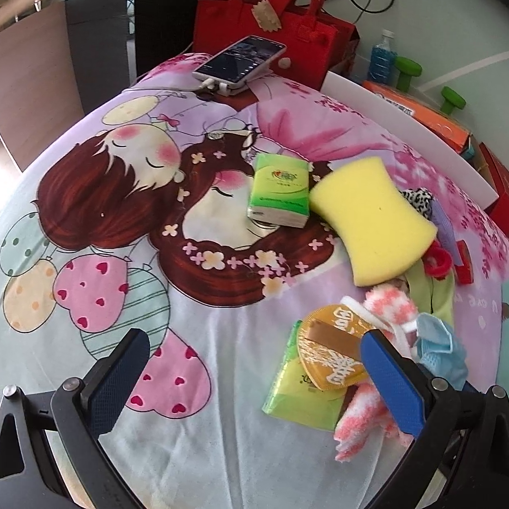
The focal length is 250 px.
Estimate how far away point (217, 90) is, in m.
0.281
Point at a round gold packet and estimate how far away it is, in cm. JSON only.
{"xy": [336, 358], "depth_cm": 12.6}
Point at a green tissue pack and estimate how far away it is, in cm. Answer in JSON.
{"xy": [281, 189], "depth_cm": 19.6}
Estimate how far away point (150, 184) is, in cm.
20.1
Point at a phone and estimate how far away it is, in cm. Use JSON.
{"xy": [240, 60], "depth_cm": 28.6}
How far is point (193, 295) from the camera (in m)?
0.171
